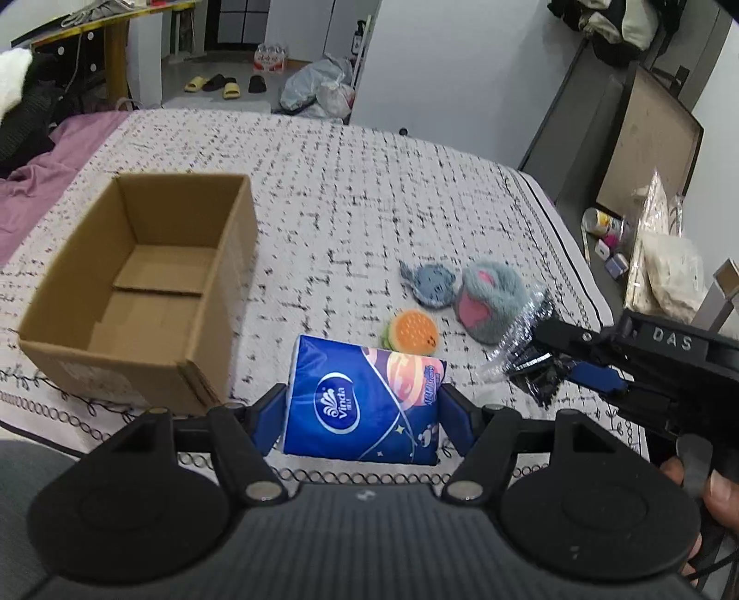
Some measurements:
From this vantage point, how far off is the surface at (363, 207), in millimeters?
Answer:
470 millimeters.
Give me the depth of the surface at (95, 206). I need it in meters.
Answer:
0.24 meters.
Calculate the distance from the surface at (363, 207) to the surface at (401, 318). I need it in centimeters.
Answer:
21 centimeters.
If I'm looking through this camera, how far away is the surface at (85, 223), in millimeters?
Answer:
229 millimeters.
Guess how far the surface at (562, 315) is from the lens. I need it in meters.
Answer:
0.43 meters.
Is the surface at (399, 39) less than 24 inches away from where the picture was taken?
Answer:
No.
